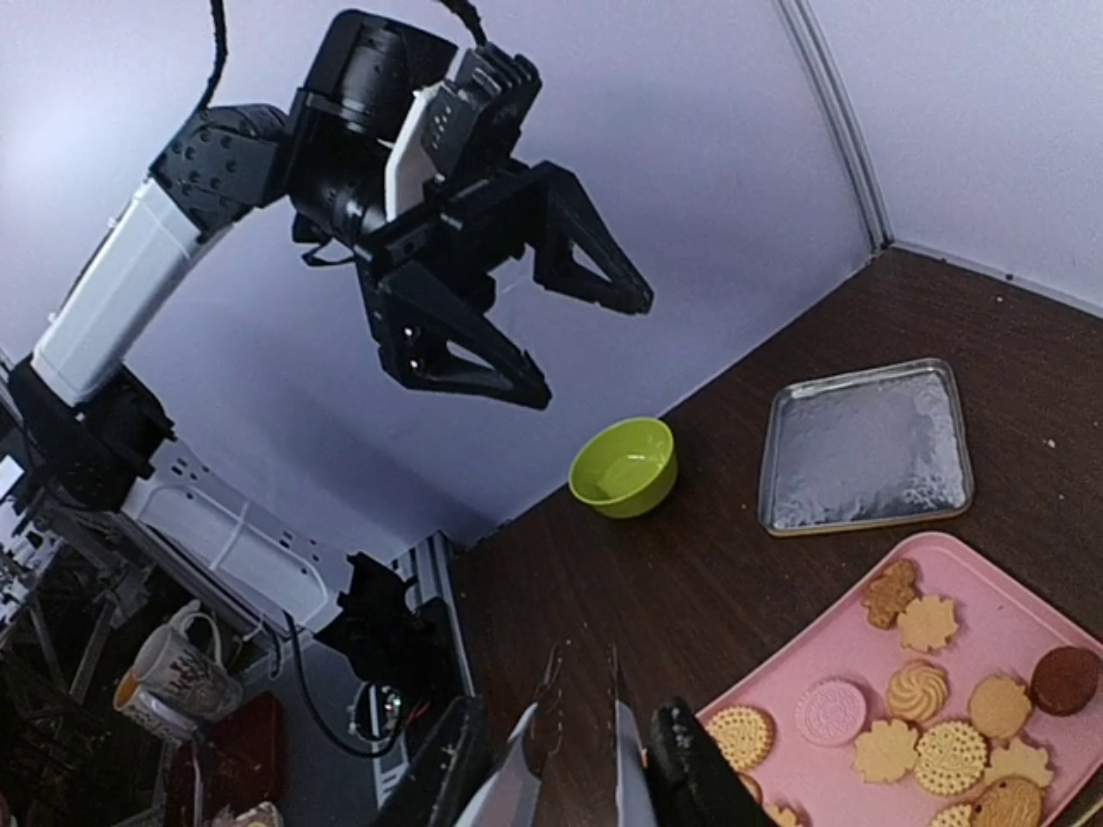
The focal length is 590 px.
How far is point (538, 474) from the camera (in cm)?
73.0
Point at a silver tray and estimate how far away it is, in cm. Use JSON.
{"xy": [867, 452], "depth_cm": 46.6}
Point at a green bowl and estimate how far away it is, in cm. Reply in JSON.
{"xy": [626, 469], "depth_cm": 60.6}
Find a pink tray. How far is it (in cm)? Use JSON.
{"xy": [1009, 628], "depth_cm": 28.7}
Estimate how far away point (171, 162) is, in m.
0.248
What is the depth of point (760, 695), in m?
0.359
